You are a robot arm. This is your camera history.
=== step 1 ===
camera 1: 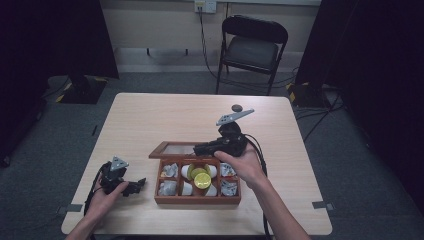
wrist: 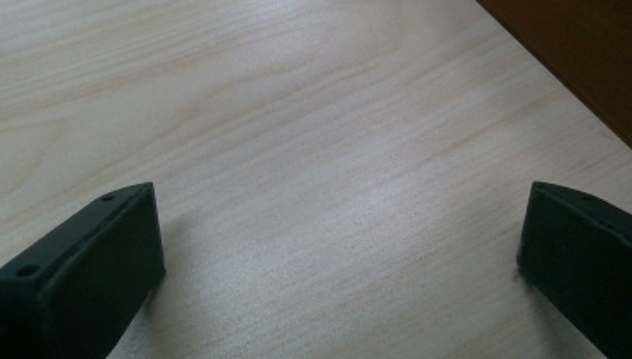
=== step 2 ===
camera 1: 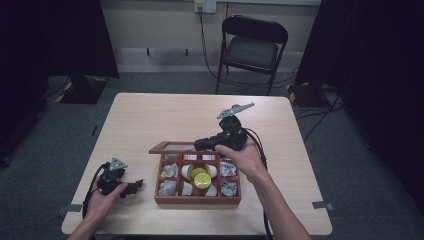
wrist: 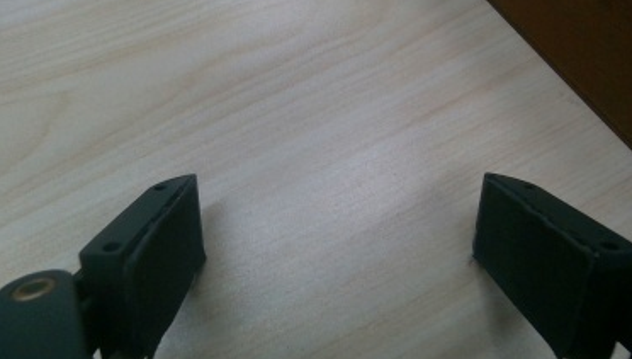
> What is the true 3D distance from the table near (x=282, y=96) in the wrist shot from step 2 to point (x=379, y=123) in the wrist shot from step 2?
distance from the table near (x=282, y=96) in the wrist shot from step 2 to point (x=379, y=123) in the wrist shot from step 2 is roughly 34 mm
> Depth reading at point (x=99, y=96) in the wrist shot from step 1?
Looking through the camera, point (x=99, y=96) in the wrist shot from step 1 is about 123 mm away.
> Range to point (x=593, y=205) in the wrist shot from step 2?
The camera's distance to point (x=593, y=205) in the wrist shot from step 2 comes out to 115 mm.
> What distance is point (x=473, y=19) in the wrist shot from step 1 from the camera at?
Point (x=473, y=19) in the wrist shot from step 1 sits 140 mm from the camera.
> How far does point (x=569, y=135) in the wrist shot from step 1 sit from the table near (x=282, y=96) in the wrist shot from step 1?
From the table near (x=282, y=96) in the wrist shot from step 1 to point (x=569, y=135) in the wrist shot from step 1 it is 94 mm.
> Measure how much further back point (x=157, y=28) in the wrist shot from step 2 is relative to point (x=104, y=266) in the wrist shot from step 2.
From the viewpoint, point (x=157, y=28) in the wrist shot from step 2 is farther than point (x=104, y=266) in the wrist shot from step 2 by approximately 77 mm.
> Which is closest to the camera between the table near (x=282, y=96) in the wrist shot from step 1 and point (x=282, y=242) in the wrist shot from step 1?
Measured from the camera, the closer of the table near (x=282, y=96) in the wrist shot from step 1 and point (x=282, y=242) in the wrist shot from step 1 is point (x=282, y=242) in the wrist shot from step 1.
